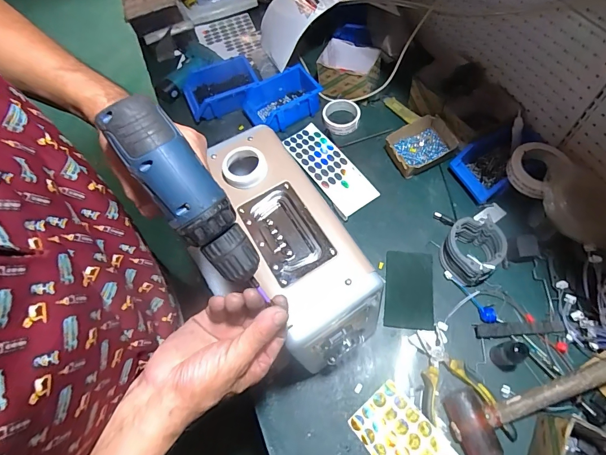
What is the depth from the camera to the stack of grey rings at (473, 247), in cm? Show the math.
Opposite edges: (494, 223), (456, 275)
Actual span parallel to the image plane ≈ 12.4 cm
Span in pixels = √((494 − 456)² + (275 − 223)²) = 64 px
Focal length ≈ 360 px
Distance from the camera = focal length × actual span ÷ span in pixels = 360 × 12.4 ÷ 64 = 69.8 cm
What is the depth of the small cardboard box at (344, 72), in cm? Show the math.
Opposite edges: (317, 68), (380, 68)
Actual span parallel to the image plane ≈ 16.3 cm
Span in pixels = 380 − 317 = 63 px
Distance from the camera = focal length × actual span ÷ span in pixels = 360 × 16.3 ÷ 63 = 93.1 cm
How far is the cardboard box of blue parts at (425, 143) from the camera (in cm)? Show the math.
Opposite edges: (392, 161), (450, 130)
Actual span parallel to the image plane ≈ 15.4 cm
Span in pixels = √((450 − 392)² + (161 − 130)²) = 66 px
Distance from the camera = focal length × actual span ÷ span in pixels = 360 × 15.4 ÷ 66 = 84.0 cm
